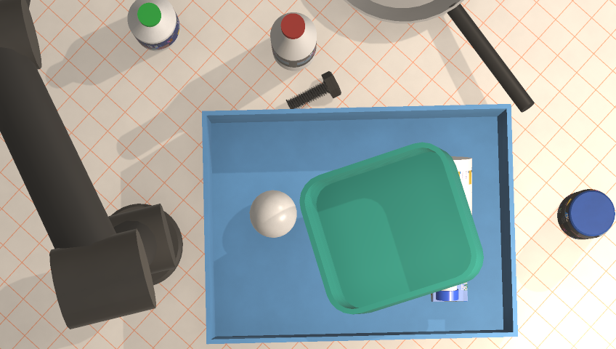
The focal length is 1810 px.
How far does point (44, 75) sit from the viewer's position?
2.468 meters

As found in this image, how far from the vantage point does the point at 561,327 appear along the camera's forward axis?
8.035 feet

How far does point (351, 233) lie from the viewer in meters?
2.360

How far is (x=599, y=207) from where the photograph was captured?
2355 millimetres

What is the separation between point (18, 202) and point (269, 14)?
0.425m

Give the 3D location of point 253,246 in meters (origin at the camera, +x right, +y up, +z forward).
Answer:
(-0.073, -0.098, 2.452)

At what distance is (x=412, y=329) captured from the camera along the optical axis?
2.446 meters

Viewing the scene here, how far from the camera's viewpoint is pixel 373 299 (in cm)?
234.8

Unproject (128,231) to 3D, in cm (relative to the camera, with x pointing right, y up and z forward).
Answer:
(-18.7, -5.9, 189.0)

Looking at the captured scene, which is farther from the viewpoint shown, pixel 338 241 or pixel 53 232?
pixel 338 241

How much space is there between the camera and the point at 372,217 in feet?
7.727

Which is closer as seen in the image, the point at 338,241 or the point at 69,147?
the point at 69,147

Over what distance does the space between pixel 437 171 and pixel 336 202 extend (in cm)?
13.8

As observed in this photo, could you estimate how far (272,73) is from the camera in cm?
246.8

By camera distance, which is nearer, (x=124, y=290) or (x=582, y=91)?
(x=124, y=290)

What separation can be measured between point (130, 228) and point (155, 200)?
0.285 meters

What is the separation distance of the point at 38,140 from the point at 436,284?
0.583 metres

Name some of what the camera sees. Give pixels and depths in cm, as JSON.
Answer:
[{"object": "bolt", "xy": [317, 91], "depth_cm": 244.5}]
